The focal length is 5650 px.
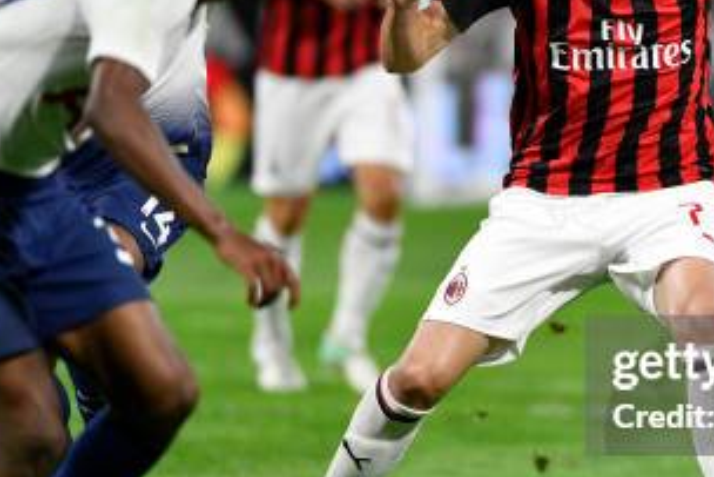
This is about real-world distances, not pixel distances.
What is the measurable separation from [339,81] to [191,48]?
961 centimetres

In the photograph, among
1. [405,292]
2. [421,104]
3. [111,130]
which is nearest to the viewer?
[111,130]

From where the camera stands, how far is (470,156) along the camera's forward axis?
146 feet

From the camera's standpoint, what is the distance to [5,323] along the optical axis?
1270 cm

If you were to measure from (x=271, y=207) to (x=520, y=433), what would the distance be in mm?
3158

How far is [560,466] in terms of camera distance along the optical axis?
22.1 metres

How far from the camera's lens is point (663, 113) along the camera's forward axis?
1670 centimetres

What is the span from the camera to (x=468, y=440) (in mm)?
23388

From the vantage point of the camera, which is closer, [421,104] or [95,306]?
[95,306]

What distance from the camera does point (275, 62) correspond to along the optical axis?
27.2 meters

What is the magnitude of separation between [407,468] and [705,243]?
5643 mm

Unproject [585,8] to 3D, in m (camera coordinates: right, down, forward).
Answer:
(0.67, -0.68, 16.58)

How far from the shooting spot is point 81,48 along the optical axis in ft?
41.9

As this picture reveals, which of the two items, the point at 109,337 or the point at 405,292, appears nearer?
the point at 109,337

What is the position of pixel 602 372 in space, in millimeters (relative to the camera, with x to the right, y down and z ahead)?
(1186, 647, 27297)

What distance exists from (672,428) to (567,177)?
790 cm

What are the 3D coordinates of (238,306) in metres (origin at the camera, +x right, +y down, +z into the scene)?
(-0.69, 0.39, 32.77)

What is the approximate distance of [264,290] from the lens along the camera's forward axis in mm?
12037

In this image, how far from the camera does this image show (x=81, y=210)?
43.5 feet

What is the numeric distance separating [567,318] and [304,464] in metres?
10.7

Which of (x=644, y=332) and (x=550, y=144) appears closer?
(x=550, y=144)

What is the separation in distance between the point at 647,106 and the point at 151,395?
13.2 ft

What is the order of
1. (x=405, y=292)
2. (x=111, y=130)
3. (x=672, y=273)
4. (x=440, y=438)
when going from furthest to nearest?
1. (x=405, y=292)
2. (x=440, y=438)
3. (x=672, y=273)
4. (x=111, y=130)
